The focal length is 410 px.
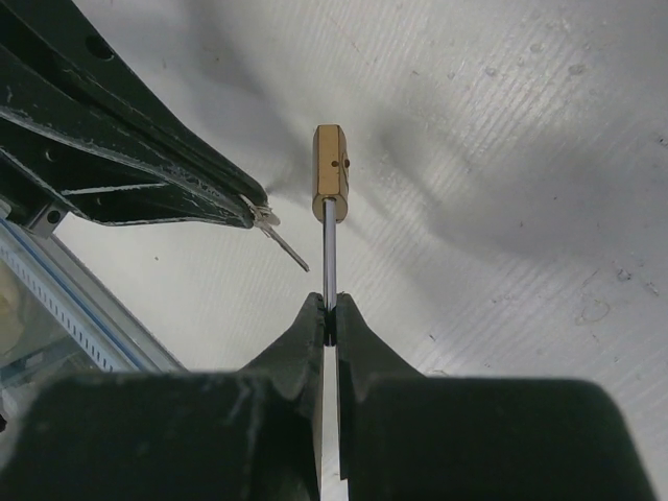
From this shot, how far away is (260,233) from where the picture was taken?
0.783 ft

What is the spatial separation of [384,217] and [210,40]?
131mm

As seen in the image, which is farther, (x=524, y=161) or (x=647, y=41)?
(x=524, y=161)

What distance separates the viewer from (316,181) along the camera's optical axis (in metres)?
0.134

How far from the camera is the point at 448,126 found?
6.46 inches

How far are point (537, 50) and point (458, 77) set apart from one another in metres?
0.028

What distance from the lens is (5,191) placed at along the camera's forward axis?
0.167 m

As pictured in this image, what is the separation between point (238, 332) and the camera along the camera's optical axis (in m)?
0.282

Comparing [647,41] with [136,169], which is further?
[136,169]

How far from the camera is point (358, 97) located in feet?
0.589

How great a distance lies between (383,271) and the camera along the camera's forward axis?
0.667 ft

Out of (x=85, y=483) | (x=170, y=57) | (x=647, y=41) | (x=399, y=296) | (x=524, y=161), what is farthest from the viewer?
(x=170, y=57)

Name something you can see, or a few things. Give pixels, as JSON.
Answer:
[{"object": "key", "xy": [282, 242]}]

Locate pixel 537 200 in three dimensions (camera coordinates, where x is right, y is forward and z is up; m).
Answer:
(0.078, 0.156, 0.020)

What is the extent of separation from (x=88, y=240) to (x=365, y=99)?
29.0cm

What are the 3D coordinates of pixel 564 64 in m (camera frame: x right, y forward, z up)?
(0.078, 0.137, 0.065)

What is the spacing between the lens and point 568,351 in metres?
0.168

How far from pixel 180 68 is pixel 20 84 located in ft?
0.375
